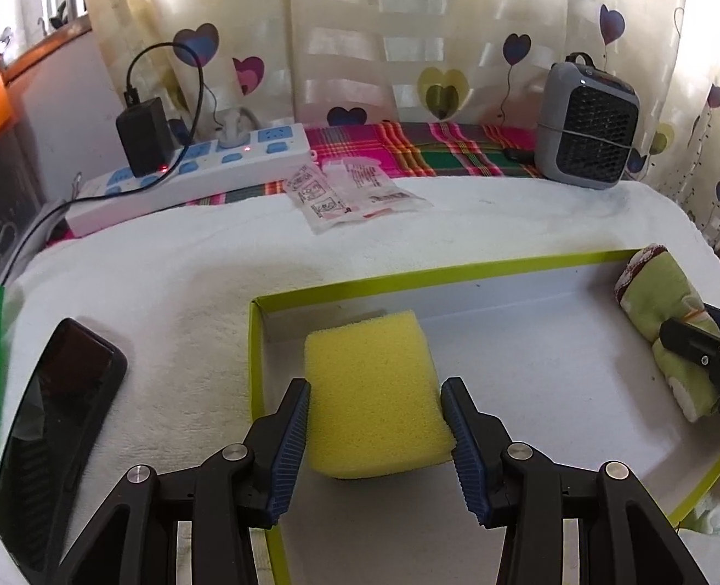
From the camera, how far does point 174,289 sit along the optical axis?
0.18 meters

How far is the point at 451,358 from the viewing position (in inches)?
6.11

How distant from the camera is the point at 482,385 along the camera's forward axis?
146 millimetres

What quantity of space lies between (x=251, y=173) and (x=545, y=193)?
27.0cm

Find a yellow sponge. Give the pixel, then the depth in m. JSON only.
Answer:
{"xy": [365, 359], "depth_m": 0.121}

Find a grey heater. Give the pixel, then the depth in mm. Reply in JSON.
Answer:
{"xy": [587, 130], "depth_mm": 248}

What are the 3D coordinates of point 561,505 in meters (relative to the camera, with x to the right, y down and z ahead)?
(0.043, 0.045, 0.052)

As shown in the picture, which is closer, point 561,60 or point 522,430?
point 522,430

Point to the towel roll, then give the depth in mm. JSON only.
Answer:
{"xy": [656, 284], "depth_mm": 144}

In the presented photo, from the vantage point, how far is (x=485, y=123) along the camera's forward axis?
0.38 m

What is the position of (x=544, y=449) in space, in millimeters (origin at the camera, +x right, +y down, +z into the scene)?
(83, 71, 124)

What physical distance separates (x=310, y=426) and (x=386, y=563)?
63 mm

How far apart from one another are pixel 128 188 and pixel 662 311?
42.0 cm

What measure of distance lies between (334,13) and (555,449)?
381 millimetres

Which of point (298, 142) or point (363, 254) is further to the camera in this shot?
point (298, 142)

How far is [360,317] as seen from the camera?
156mm

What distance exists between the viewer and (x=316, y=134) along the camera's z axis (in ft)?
1.14

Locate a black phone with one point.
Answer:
(52, 420)

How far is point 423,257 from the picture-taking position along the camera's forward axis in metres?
0.20

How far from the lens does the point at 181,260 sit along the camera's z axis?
199 mm

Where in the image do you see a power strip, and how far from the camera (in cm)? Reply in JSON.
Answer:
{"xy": [202, 163], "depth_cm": 26.5}

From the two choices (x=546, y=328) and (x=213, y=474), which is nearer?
(x=213, y=474)
